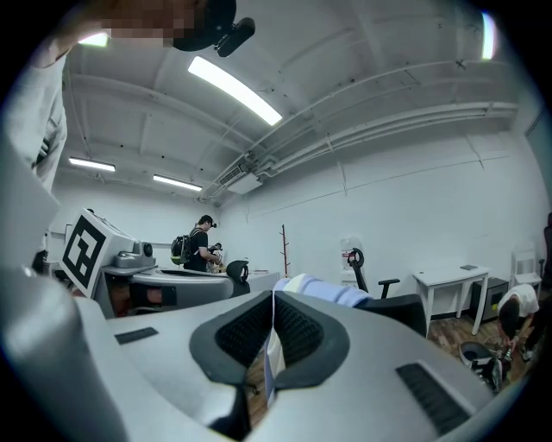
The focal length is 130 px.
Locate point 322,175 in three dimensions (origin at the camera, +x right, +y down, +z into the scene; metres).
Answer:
(0.868, -0.948, 2.246)

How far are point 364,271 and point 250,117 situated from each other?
3135 millimetres

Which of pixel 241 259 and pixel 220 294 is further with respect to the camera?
pixel 241 259

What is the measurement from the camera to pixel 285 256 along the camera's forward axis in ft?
8.299

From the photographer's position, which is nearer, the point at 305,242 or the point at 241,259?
the point at 305,242

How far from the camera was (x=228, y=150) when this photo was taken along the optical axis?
2.608 metres

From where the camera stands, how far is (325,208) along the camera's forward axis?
2144 millimetres

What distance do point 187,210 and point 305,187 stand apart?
373.1cm

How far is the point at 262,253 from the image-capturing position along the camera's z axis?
2.971 metres

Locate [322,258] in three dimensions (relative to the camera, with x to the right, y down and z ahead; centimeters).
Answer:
(78.0, 53.6, 206.9)

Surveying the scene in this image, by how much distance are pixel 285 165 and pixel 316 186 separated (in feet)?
2.290

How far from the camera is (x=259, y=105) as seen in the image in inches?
45.18

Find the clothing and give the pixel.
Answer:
(332, 293)

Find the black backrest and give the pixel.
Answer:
[392, 308]

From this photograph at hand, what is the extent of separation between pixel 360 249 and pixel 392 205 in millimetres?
784

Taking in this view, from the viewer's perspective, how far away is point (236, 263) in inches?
37.58

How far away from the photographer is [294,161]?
2.148m

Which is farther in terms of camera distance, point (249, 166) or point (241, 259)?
point (241, 259)

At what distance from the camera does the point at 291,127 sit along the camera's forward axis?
213.4cm
